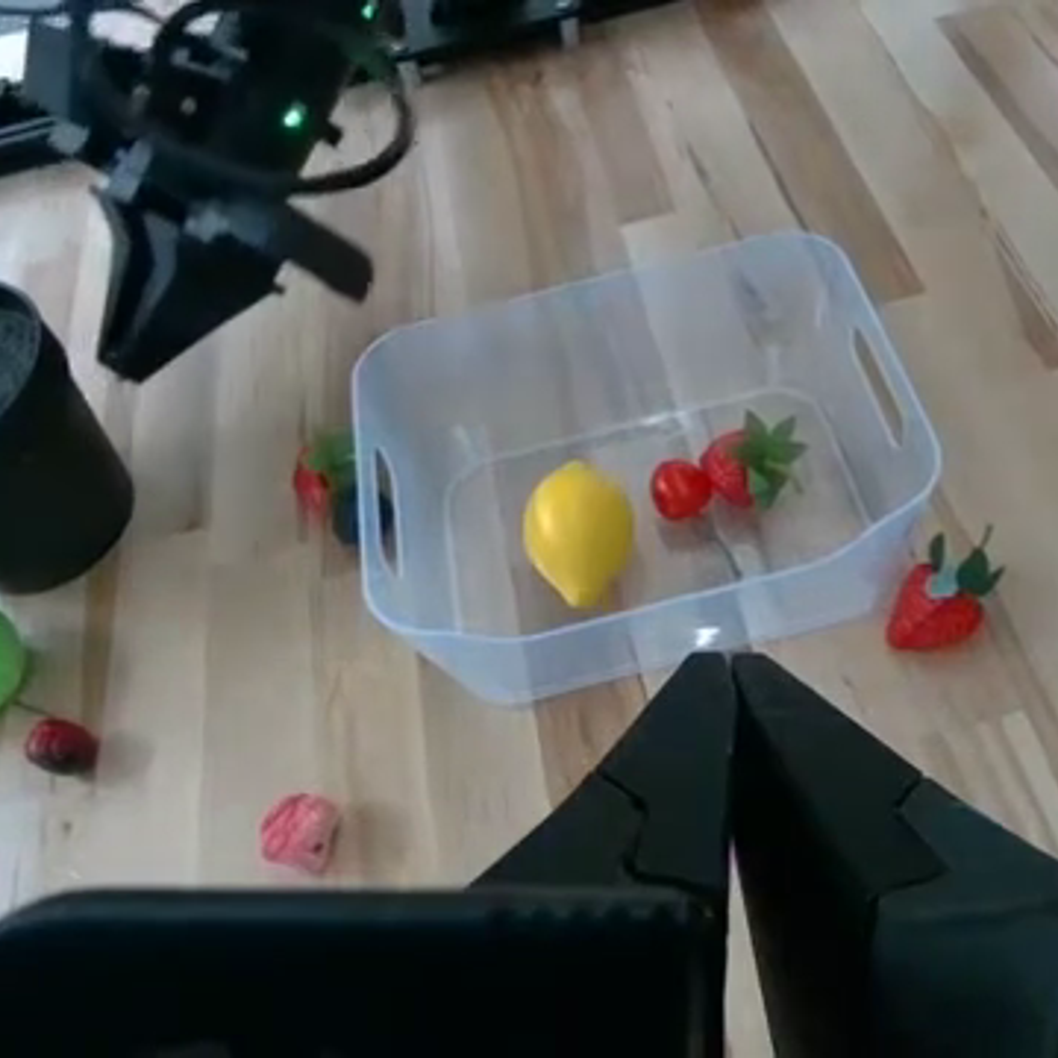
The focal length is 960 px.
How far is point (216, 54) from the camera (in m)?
0.370
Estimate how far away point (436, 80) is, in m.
0.598
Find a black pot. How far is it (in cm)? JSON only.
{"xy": [13, 518], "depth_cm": 38.4}
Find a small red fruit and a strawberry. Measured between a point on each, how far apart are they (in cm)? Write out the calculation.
Small red fruit: at (66, 747), depth: about 36.3 cm
Strawberry: at (938, 598), depth: about 34.7 cm
Difference in the image plane: about 33.5 cm
Depth difference = 36.3 - 34.7 = 1.6 cm
Distance = sqrt(difference in the image plane^2 + depth difference^2) = sqrt(33.5^2 + 1.6^2) = 33.5 cm
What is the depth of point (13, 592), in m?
0.422
